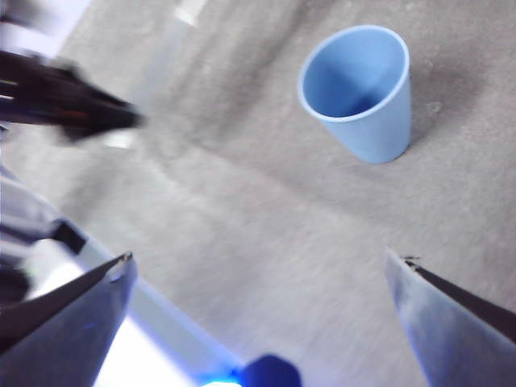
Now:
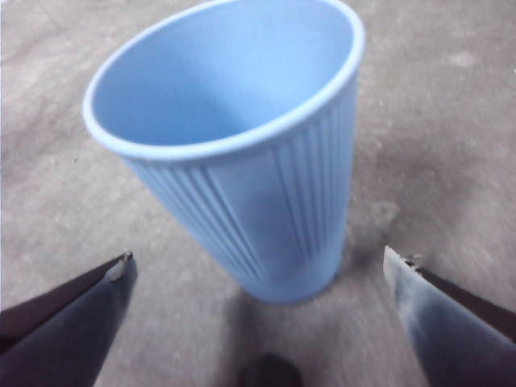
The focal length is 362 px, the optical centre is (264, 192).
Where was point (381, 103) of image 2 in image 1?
[432, 32]
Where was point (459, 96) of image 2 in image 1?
[483, 19]
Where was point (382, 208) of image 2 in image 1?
[432, 106]
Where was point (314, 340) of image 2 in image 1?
[398, 176]
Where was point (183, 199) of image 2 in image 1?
[344, 128]
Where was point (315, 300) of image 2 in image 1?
[398, 159]
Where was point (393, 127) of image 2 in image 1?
[439, 50]
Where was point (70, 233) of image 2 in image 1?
[259, 146]
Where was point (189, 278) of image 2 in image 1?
[331, 159]
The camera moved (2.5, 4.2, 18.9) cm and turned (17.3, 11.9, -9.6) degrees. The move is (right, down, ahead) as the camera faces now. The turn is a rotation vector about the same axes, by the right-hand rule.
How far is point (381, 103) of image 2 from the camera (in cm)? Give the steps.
In image 1: (432, 32)
Lens distortion: small
With the camera's turn undone = (432, 32) rotated by (-17.3, -11.9, 9.6) degrees = (352, 177)
Shift in y = 177 - 103 = 74 px
Pixels from centre = 177 - 192 = -15 px
Depth = (focal length × move down - pixels from centre × move ahead) / shift = (362 × 4.2 - (-15) × 18.9) / 74 = (1520.4 - (-283.5)) / 74 = 1803.9 / 74 = 24.4 cm
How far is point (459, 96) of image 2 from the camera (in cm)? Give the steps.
In image 1: (483, 19)
Lens distortion: small
With the camera's turn undone = (483, 19) rotated by (-17.3, -11.9, 9.6) degrees = (392, 175)
Shift in y = 175 - 96 = 79 px
Pixels from centre = 175 - 192 = -17 px
Depth = (focal length × move down - pixels from centre × move ahead) / shift = (362 × 4.2 - (-17) × 18.9) / 79 = (1520.4 - (-321.3)) / 79 = 1841.7 / 79 = 23.3 cm
